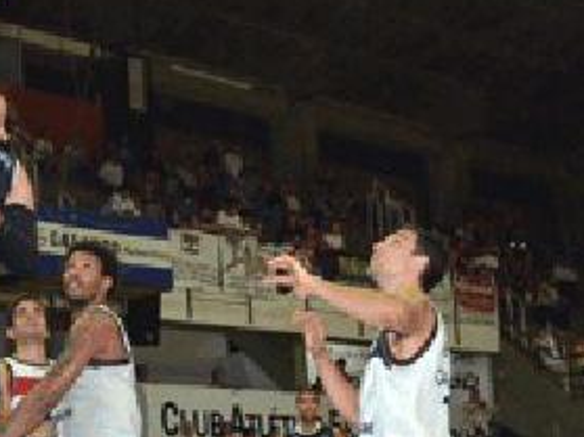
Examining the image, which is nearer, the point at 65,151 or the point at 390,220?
the point at 65,151

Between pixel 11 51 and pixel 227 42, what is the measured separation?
3.23 metres

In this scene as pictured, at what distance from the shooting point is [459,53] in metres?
26.2

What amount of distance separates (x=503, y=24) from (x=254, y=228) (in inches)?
204

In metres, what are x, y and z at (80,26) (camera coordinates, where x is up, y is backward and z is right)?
(2.69, -23.24, -2.96)

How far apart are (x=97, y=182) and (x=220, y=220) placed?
71.5 inches

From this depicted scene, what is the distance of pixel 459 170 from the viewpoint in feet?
96.6

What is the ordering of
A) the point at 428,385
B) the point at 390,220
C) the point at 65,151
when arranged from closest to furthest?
the point at 428,385 → the point at 65,151 → the point at 390,220

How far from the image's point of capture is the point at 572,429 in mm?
26419

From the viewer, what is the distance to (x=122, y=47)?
23.9m

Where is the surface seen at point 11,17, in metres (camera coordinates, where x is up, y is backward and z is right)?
(2.78, -22.95, -3.88)

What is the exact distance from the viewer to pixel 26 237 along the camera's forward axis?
4.74 m

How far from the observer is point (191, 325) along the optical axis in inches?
882

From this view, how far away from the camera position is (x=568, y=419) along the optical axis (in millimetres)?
26439

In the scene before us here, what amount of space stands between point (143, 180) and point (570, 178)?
11.6 m

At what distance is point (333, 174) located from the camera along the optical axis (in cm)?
2712

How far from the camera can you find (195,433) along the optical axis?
65.3ft

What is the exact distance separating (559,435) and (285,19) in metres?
7.96

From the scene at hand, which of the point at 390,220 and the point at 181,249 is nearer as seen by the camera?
the point at 181,249

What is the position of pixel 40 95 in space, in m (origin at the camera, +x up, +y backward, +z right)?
(1.74, -23.36, -3.54)

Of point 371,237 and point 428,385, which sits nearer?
point 428,385

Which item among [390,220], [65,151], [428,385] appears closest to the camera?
[428,385]

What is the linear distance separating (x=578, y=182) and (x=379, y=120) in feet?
17.9
